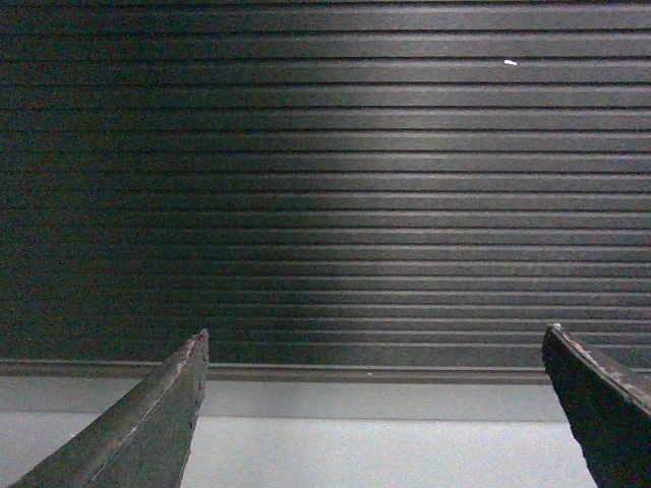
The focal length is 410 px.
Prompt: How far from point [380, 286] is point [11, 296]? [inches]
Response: Somewhere around 17.9 in.

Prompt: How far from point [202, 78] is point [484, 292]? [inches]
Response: Somewhere around 15.7 in.

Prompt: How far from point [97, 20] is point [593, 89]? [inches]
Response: Somewhere around 18.7 in.

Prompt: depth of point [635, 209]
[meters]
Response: Looks like 0.443 m.

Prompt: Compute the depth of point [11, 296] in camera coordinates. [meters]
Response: Around 0.499 m.

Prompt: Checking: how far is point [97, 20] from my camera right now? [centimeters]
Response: Depth: 37.7 cm.

